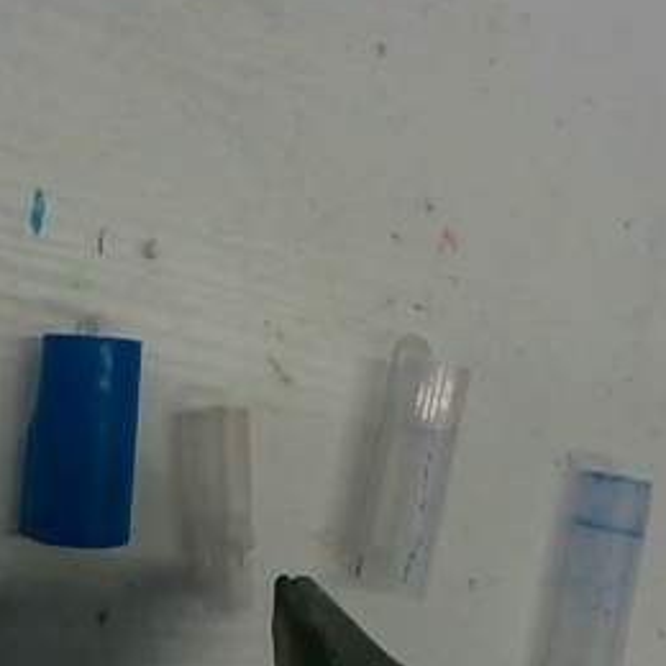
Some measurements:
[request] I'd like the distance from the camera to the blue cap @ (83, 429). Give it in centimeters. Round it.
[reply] 14 cm.
